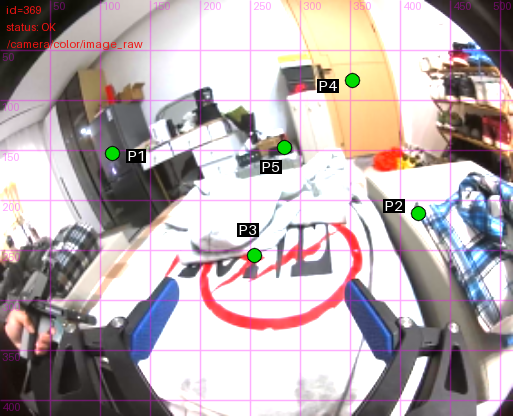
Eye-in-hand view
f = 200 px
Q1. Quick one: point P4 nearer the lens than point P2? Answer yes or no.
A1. no

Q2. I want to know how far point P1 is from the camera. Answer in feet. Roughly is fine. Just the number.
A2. 5

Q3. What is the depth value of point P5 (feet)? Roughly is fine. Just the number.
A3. 4

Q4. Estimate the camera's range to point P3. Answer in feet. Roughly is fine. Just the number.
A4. 1

